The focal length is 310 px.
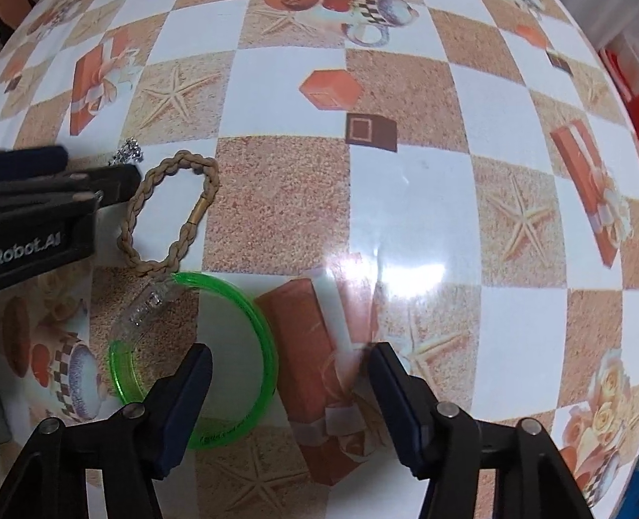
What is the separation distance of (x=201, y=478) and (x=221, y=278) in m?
0.100

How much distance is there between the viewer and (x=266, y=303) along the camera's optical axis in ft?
0.417

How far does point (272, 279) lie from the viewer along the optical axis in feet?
0.422

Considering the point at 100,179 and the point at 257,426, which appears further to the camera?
the point at 257,426

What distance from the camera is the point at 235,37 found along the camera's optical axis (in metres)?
0.151

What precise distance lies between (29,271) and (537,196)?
21.7cm

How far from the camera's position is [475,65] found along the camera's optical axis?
0.487 ft

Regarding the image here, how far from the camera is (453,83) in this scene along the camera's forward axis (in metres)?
0.145

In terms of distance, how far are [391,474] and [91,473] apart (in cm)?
16.8

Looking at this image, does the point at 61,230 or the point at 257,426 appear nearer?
the point at 61,230

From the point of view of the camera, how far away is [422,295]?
128 millimetres

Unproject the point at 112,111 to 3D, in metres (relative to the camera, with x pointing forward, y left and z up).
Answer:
(0.145, 0.126, 0.095)

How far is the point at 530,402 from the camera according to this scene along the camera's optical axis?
11.9 centimetres

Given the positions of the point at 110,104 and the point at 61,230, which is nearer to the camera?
the point at 61,230

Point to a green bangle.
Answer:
[267,350]

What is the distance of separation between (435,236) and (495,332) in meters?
0.054

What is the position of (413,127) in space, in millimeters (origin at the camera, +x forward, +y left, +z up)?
(140, -48, 66)

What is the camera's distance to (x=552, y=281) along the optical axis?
128 millimetres
